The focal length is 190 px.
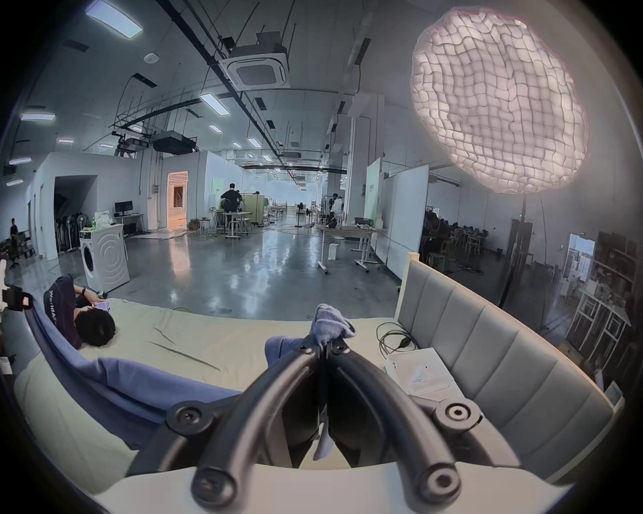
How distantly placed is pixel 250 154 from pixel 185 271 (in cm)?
583.1

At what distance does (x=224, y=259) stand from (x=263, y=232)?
271.8 cm

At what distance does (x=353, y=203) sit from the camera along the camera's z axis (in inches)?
222.32

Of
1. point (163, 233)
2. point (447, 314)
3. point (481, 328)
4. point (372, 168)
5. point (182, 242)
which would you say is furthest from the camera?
point (163, 233)

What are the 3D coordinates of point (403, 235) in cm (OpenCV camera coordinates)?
(131.7, -35.2, 287.6)

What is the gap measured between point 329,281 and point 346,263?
1006 millimetres

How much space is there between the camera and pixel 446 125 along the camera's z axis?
616mm

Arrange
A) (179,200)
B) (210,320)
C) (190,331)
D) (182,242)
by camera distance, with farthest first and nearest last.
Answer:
(179,200) > (182,242) > (210,320) > (190,331)

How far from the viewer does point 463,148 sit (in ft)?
2.069

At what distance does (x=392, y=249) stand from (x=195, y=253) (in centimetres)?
405.5

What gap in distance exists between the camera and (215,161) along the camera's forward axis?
19.154ft

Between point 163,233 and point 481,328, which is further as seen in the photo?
point 163,233

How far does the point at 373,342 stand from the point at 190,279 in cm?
269.7

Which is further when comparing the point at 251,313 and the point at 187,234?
the point at 187,234

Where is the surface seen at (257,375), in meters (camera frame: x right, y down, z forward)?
(-0.233, 0.430, 0.581)

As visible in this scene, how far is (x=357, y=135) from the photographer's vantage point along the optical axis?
16.734ft

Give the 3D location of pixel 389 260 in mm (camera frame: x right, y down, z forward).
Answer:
(1268, 66, 3400)

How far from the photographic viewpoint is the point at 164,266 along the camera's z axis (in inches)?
106.52

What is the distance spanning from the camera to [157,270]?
250.1 centimetres

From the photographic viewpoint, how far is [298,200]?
6.653m

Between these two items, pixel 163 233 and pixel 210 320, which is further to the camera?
pixel 163 233

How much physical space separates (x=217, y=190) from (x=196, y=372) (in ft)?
23.872

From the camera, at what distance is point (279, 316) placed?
1.824 metres
